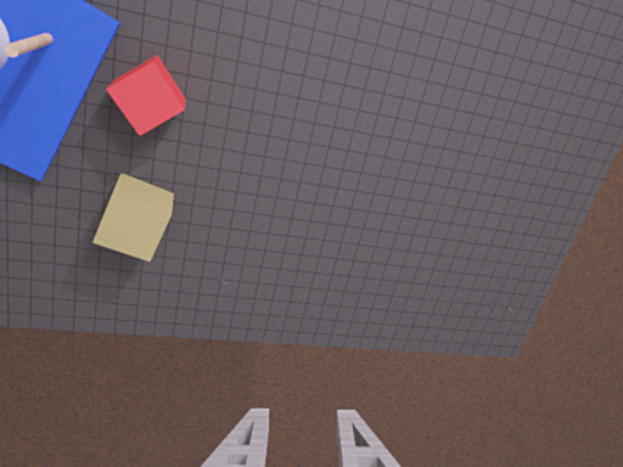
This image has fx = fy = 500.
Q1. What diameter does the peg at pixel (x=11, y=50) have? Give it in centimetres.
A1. About 0.6 cm.

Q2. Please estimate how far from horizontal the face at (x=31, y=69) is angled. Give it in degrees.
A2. About 0 deg.

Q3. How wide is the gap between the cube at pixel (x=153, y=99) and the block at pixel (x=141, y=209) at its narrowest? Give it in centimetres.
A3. About 3.9 cm.

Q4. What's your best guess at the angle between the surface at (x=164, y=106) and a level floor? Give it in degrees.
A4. About 0 deg.

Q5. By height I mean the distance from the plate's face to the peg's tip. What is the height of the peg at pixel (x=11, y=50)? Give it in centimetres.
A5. About 6.3 cm.

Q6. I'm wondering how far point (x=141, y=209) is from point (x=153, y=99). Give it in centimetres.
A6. About 7.0 cm.

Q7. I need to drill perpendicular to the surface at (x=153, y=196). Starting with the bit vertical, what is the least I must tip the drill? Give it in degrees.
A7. About 90 deg.

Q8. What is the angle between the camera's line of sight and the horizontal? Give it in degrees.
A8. About 61 deg.

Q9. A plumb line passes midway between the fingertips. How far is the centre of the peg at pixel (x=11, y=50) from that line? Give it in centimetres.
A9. About 13.5 cm.

